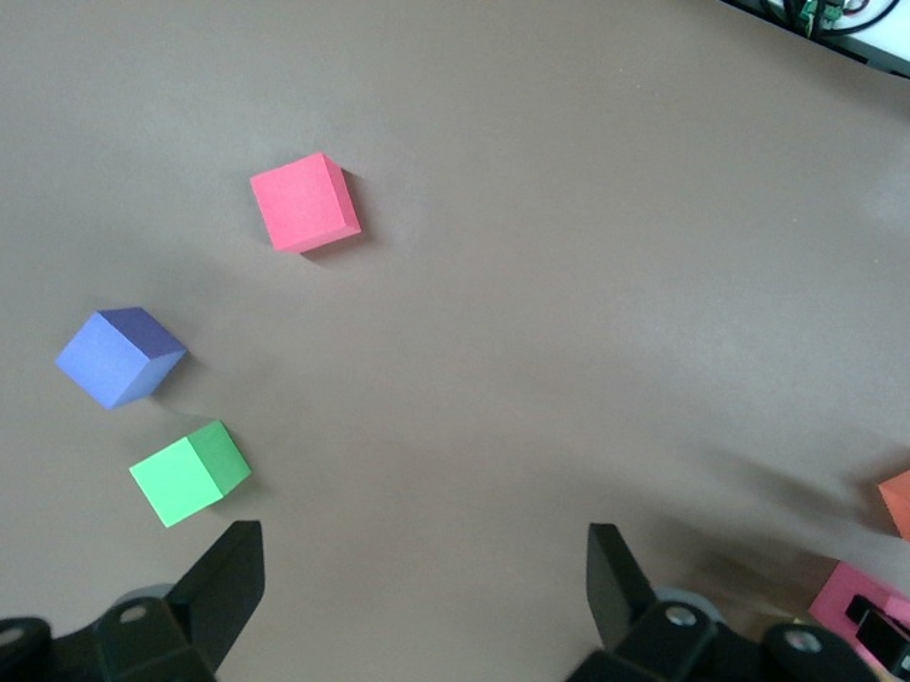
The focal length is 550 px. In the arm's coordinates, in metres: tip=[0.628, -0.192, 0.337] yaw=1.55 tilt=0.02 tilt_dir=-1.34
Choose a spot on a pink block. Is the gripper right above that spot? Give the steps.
Pink block: pixel (304, 198)
Spot straight below the gripper: (457, 379)
Gap right in the image ~ -0.115 m
Gap up in the image ~ 0.156 m
Image right, in the arm's axes = (cos(yaw), sin(yaw)) = (cos(1.55), sin(1.55)) = (0.021, 1.000)
Image up, in the arm's axes = (-sin(yaw), cos(yaw)) = (-1.000, 0.021)
Move = gap right * image right + gap up * image up = -0.115 * (0.021, 1.000) + 0.156 * (-1.000, 0.021) = (-0.158, -0.112) m
New position = tip + move = (0.628, -0.192) + (-0.158, -0.112) = (0.470, -0.304) m
Distance to move = sqrt((-0.158)**2 + (-0.112)**2) = 0.194 m
Lined up (within 0.02 m)? 0.194 >= 0.02, so no
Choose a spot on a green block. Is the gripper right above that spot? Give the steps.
Green block: pixel (196, 469)
Spot straight below the gripper: (457, 379)
Gap right in the image ~ -0.219 m
Gap up in the image ~ -0.065 m
Image right, in the arm's axes = (cos(yaw), sin(yaw)) = (cos(1.55), sin(1.55)) = (0.021, 1.000)
Image up, in the arm's axes = (-sin(yaw), cos(yaw)) = (-1.000, 0.021)
Move = gap right * image right + gap up * image up = -0.219 * (0.021, 1.000) + (-0.065) * (-1.000, 0.021) = (0.060, -0.220) m
New position = tip + move = (0.628, -0.192) + (0.060, -0.220) = (0.688, -0.412) m
Distance to move = sqrt(0.060**2 + (-0.220)**2) = 0.228 m
Lined up (within 0.02 m)? 0.228 >= 0.02, so no
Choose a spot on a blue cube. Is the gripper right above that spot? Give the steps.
Blue cube: pixel (121, 354)
Spot straight below the gripper: (457, 379)
Gap right in the image ~ -0.275 m
Gap up in the image ~ 0.034 m
Image right, in the arm's axes = (cos(yaw), sin(yaw)) = (cos(1.55), sin(1.55)) = (0.021, 1.000)
Image up, in the arm's axes = (-sin(yaw), cos(yaw)) = (-1.000, 0.021)
Move = gap right * image right + gap up * image up = -0.275 * (0.021, 1.000) + 0.034 * (-1.000, 0.021) = (-0.040, -0.274) m
New position = tip + move = (0.628, -0.192) + (-0.040, -0.274) = (0.588, -0.466) m
Distance to move = sqrt((-0.040)**2 + (-0.274)**2) = 0.277 m
Lined up (within 0.02 m)? 0.277 >= 0.02, so no
